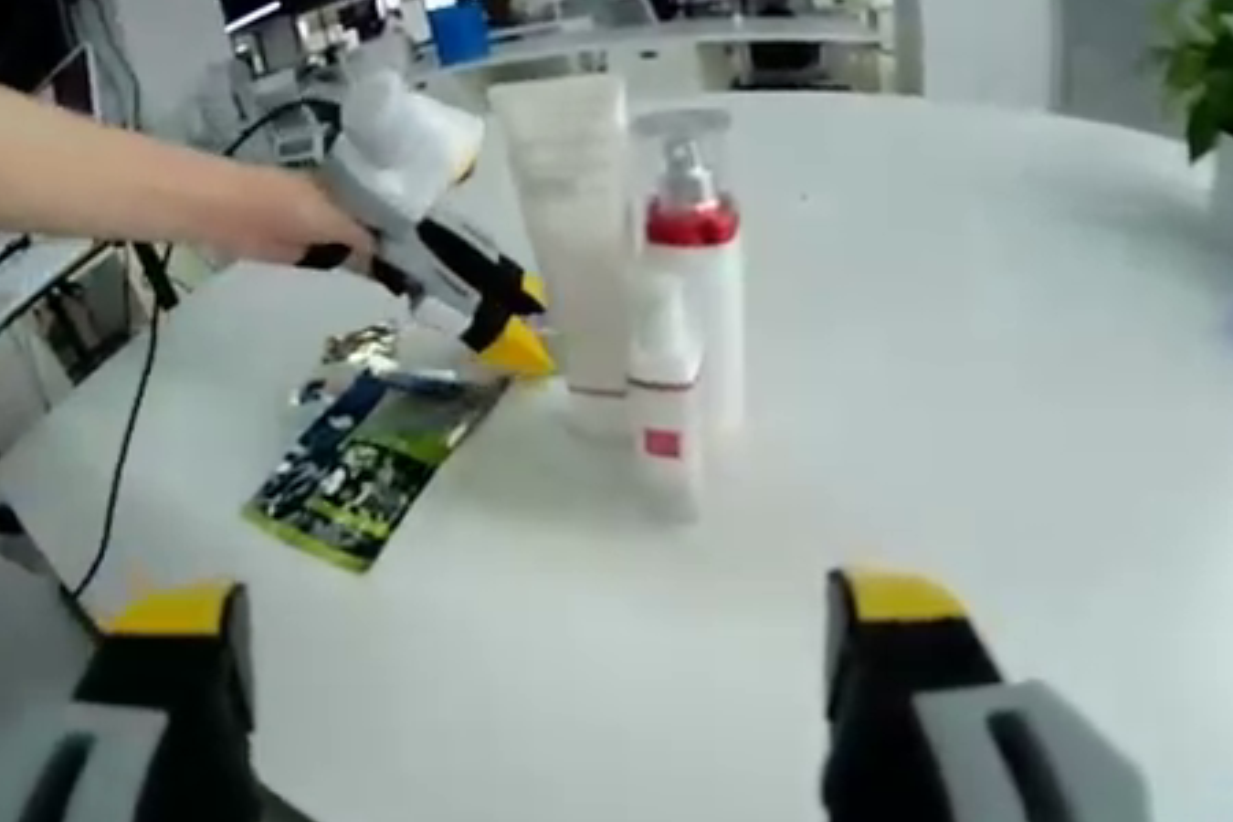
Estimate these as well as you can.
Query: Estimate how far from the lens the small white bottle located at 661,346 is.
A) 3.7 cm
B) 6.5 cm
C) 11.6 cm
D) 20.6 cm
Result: D
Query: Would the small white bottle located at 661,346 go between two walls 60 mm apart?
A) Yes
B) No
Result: A
